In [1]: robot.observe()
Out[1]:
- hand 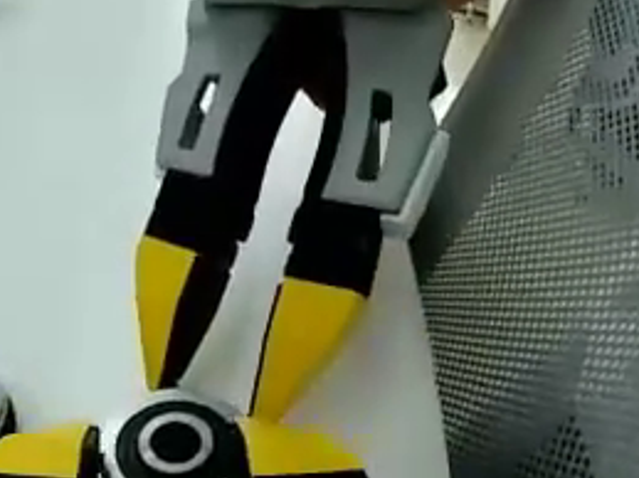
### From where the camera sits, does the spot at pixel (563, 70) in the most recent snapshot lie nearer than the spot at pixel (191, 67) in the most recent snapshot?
No

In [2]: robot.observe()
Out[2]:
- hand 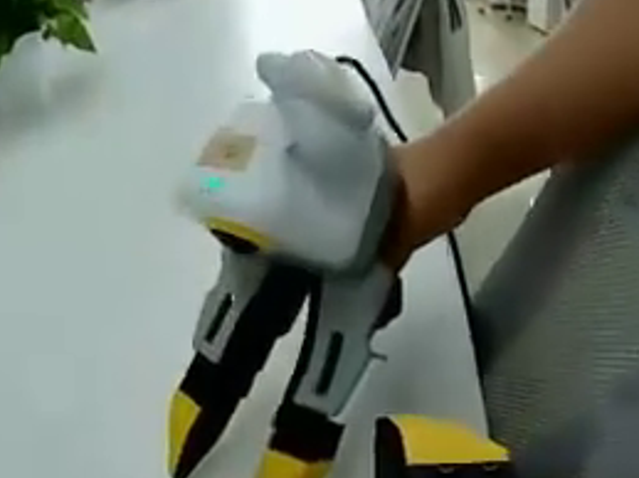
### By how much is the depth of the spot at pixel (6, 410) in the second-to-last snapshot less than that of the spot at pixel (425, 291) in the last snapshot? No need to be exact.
250 millimetres

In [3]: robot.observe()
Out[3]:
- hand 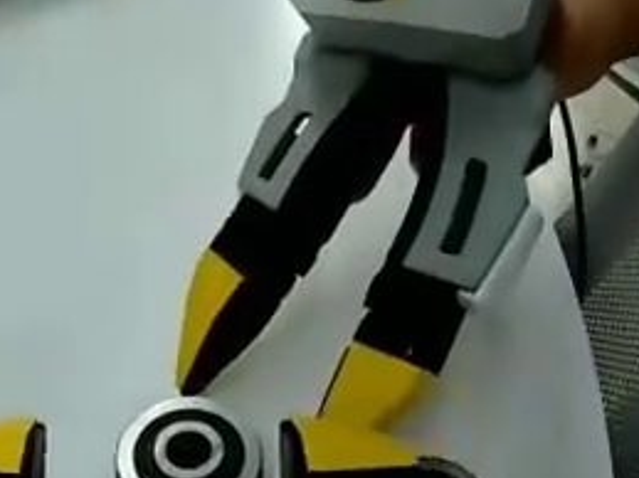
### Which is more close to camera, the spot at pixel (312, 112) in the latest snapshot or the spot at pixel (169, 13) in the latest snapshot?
The spot at pixel (312, 112) in the latest snapshot

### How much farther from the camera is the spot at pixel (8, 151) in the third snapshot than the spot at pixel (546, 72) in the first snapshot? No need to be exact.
59 millimetres

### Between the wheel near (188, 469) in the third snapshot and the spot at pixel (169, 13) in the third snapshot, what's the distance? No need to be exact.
542 millimetres

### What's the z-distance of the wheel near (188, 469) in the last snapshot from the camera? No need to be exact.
132 millimetres

